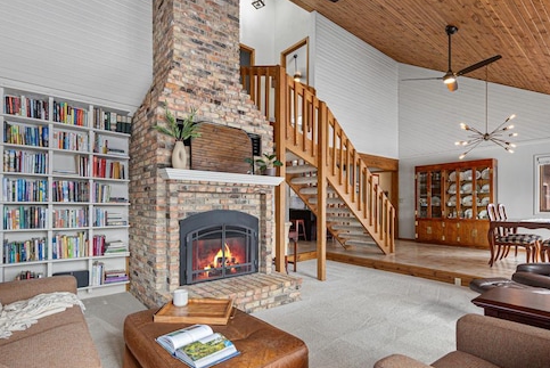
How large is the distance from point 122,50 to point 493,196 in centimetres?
798

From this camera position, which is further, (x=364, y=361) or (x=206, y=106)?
(x=206, y=106)

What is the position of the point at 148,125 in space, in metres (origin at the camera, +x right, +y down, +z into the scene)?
(-1.47, -0.67, 3.55)

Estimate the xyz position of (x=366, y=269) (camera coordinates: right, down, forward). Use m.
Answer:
(1.55, 1.49, 5.63)

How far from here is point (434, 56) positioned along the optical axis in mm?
7114

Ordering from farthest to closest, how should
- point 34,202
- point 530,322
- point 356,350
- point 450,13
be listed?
point 450,13, point 34,202, point 356,350, point 530,322

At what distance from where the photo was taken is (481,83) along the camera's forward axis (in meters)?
7.83

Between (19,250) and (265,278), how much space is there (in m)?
2.74

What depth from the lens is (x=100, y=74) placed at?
353 cm

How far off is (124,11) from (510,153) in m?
8.07

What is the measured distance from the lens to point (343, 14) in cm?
677

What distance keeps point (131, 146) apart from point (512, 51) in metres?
5.75

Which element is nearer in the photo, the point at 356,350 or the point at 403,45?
the point at 356,350

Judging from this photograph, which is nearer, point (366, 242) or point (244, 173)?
point (244, 173)

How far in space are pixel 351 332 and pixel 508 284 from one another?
1522 millimetres

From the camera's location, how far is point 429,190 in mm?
8390

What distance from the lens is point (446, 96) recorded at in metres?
8.35

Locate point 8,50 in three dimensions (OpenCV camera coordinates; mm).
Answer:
(-2645, -1318, 2943)

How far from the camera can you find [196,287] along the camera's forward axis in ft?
10.8

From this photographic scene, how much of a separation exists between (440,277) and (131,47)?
204 inches

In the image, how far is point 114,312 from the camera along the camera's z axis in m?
3.16

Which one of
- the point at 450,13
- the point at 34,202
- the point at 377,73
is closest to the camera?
the point at 34,202

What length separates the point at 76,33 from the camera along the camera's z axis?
3.20m
